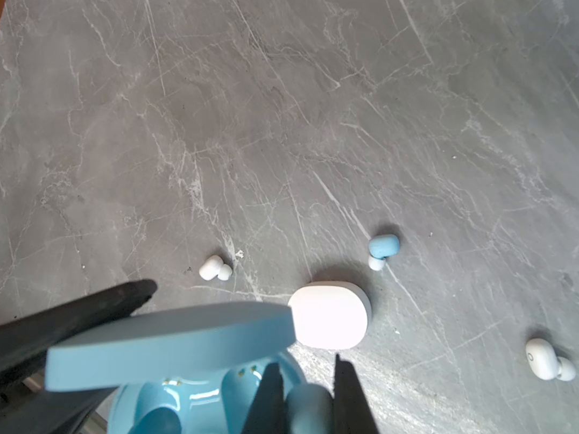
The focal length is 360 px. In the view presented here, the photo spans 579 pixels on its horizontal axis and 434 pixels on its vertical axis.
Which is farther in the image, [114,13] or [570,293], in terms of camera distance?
[114,13]

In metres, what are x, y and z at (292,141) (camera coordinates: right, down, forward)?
(0.003, -0.058, 0.289)

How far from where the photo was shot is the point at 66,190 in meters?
0.393

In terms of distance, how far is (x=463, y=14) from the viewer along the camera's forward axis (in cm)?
23.3

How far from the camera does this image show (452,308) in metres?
0.247

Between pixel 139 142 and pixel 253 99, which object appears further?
pixel 139 142

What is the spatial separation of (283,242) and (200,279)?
0.283 feet

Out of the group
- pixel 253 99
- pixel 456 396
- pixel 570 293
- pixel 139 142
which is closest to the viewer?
pixel 570 293

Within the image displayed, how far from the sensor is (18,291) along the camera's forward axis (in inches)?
16.80

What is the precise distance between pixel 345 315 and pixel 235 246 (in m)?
0.111

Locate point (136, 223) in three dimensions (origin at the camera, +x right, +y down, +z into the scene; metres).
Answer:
(-0.144, 0.004, 0.357)

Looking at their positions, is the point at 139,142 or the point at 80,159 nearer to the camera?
the point at 139,142

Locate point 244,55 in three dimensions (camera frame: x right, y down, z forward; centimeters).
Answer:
(-3.8, -13.1, 30.3)

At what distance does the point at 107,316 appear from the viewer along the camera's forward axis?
93 mm

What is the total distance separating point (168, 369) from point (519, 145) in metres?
0.240

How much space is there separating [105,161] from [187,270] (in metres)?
0.138

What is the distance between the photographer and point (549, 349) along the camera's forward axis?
21.6cm

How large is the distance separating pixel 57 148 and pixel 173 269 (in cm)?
19.0

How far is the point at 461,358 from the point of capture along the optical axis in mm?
247

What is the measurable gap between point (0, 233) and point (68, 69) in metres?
0.194

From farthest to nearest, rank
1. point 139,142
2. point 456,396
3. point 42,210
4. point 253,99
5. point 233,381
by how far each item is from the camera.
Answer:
point 42,210, point 139,142, point 253,99, point 456,396, point 233,381

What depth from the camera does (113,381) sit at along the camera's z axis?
0.080 m

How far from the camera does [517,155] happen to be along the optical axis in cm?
22.6
